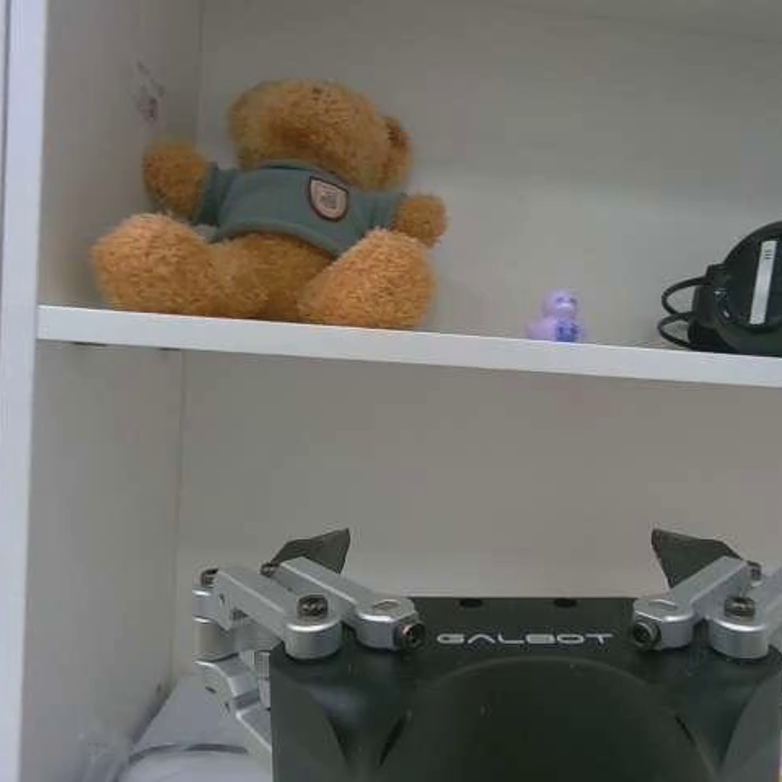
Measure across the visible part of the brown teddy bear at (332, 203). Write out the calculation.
Real size ~ 22.1 cm
Edge pixels: (148, 191), (444, 211)
Size in pixels = sqrt((444 - 148)**2 + (211 - 191)**2) = 297 px
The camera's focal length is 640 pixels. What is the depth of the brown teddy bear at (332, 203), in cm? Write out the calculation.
Depth = focal length * real size / size in pixels = 640 * 22.1 / 297 = 47.6 cm
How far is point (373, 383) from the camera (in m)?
0.593
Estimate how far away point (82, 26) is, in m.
0.369
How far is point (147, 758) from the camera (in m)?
0.431
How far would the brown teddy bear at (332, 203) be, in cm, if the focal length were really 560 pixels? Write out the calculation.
Depth = focal length * real size / size in pixels = 560 * 22.1 / 297 = 41.7 cm
